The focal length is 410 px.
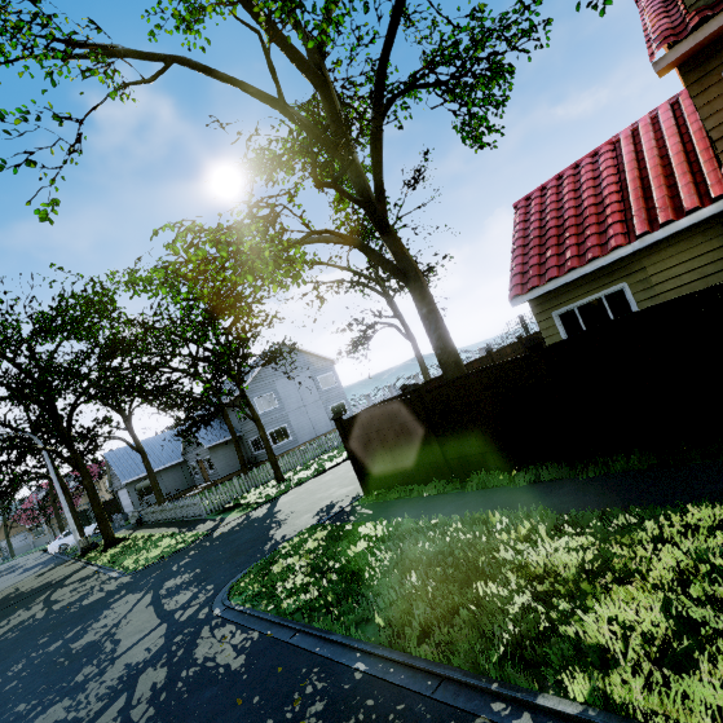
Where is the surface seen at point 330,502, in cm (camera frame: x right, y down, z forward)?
(-95, 424, 1215)

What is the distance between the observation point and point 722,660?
9.01ft

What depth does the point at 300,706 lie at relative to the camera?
3.91m

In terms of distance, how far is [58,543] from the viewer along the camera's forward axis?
112 ft

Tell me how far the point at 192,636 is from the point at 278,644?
7.42 ft

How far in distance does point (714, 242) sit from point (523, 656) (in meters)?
10.4

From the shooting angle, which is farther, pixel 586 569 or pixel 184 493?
pixel 184 493

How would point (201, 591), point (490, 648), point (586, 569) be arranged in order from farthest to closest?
point (201, 591), point (586, 569), point (490, 648)

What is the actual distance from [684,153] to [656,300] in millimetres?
3568

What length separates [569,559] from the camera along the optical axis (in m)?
4.24

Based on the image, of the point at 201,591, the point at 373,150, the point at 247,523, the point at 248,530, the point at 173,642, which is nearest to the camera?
the point at 173,642

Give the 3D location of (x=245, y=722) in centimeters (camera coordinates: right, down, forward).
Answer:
(-118, 366, 398)

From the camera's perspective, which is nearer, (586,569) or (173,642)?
(586,569)

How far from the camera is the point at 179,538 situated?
1617cm

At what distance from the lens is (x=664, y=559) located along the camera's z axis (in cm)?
385

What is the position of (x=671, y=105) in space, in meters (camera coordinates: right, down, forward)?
(8.47, -6.97, 11.93)

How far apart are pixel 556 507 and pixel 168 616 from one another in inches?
298

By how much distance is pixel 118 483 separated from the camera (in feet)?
126

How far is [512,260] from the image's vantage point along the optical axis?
44.7 feet

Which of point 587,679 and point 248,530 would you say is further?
point 248,530

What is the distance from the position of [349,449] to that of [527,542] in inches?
247

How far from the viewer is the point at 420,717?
3.26 m

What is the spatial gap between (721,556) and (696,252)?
8.91 m
